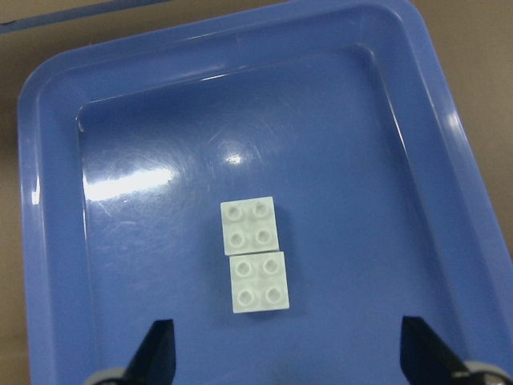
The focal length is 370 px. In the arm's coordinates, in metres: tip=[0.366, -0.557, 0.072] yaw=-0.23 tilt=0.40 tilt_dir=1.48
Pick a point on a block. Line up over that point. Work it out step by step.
Block: at (257, 274)
Where the gripper would land: (285, 319)
Error right in the image ~ -0.014 m
Error up in the image ~ 0.026 m
Image right, in the arm's axes = (cos(yaw), sin(yaw)) = (cos(-0.23), sin(-0.23)) = (0.974, -0.228)
Image up, in the arm's axes = (-sin(yaw), cos(yaw)) = (0.228, 0.974)
Move = error right * image right + error up * image up = -0.014 * (0.974, -0.228) + 0.026 * (0.228, 0.974) = (-0.008, 0.029) m
New position = tip + move = (0.366, -0.557) + (-0.008, 0.029) = (0.358, -0.528) m
Distance to move = sqrt((-0.008)**2 + 0.029**2) = 0.030 m
Lined up to begin with (within 0.02 m)? 0.030 >= 0.02, so no
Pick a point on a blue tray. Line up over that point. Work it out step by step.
Blue tray: at (314, 104)
Where the gripper would land: (285, 319)
Error right in the image ~ 0.026 m
Error up in the image ~ 0.142 m
Image right, in the arm's axes = (cos(yaw), sin(yaw)) = (cos(-0.23), sin(-0.23)) = (0.974, -0.228)
Image up, in the arm's axes = (-sin(yaw), cos(yaw)) = (0.228, 0.974)
Move = error right * image right + error up * image up = 0.026 * (0.974, -0.228) + 0.142 * (0.228, 0.974) = (0.058, 0.132) m
New position = tip + move = (0.366, -0.557) + (0.058, 0.132) = (0.424, -0.425) m
Distance to move = sqrt(0.058**2 + 0.132**2) = 0.144 m
Lined up to begin with (within 0.02 m)? 0.144 >= 0.02, so no
